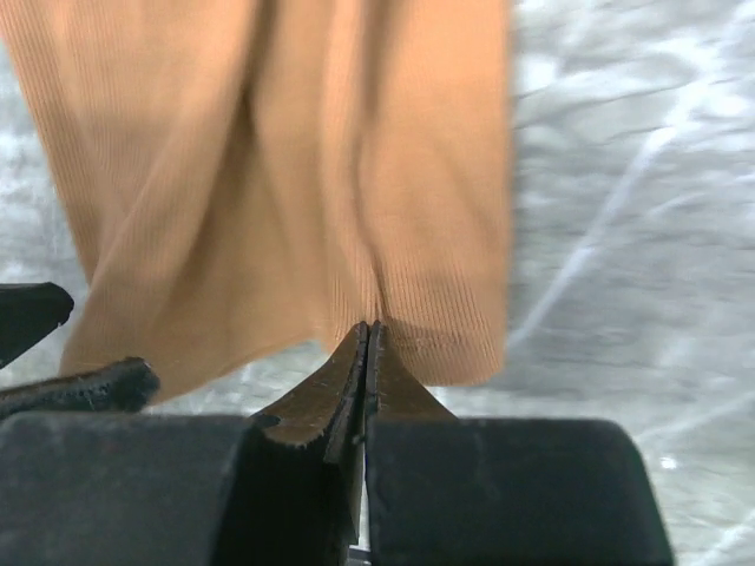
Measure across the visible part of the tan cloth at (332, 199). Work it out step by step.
Actual size ≈ 15.7 cm
Opposite edges: (60, 199), (509, 199)
Size in pixels = 509 - 60 = 449 px
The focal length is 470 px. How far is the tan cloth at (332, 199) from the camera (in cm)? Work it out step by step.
Depth = focal length * actual size / size in pixels = 470 * 15.7 / 449 = 16.4 cm
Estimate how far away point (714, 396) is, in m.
0.172
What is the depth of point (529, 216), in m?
0.157
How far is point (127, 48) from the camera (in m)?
0.145
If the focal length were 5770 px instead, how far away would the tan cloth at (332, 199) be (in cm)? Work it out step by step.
Depth = focal length * actual size / size in pixels = 5770 * 15.7 / 449 = 201.8 cm
